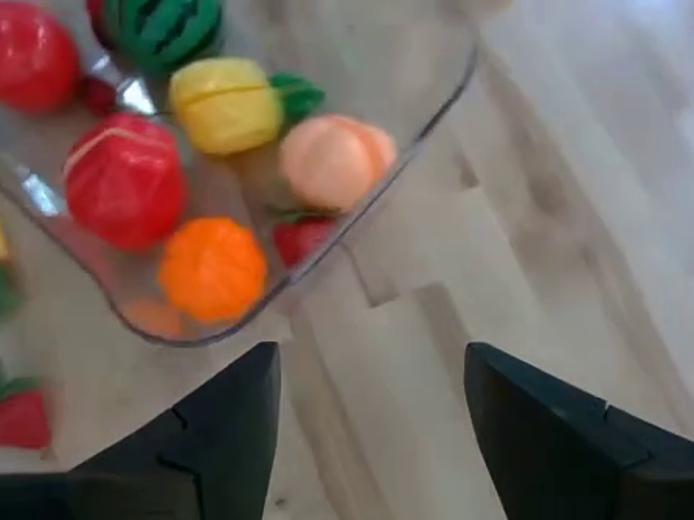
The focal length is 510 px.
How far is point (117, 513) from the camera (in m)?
0.04
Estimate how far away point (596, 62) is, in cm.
31.4
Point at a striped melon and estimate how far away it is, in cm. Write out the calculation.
Pixel: (162, 30)
Edge pixels: (112, 37), (219, 37)
Apparent size = 219 - 112 = 107 px
Physical size ~ 5.5 cm
Depth = focal length * physical size / apparent size = 510 * 5.5 / 107 = 26.2 cm
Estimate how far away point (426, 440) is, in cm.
25.8
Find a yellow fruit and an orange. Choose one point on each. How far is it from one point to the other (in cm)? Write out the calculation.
Yellow fruit: at (224, 100), depth ~ 24.8 cm
Orange: at (213, 269), depth ~ 23.5 cm
Offset across the image ~ 8.3 cm
Depth offset = 24.8 - 23.5 = 1.3 cm
Straight-line distance = sqrt(offset across the image**2 + depth offset**2) = sqrt(8.3**2 + 1.3**2) = 8.4 cm
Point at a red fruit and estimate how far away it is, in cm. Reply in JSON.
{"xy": [124, 179], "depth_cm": 22.9}
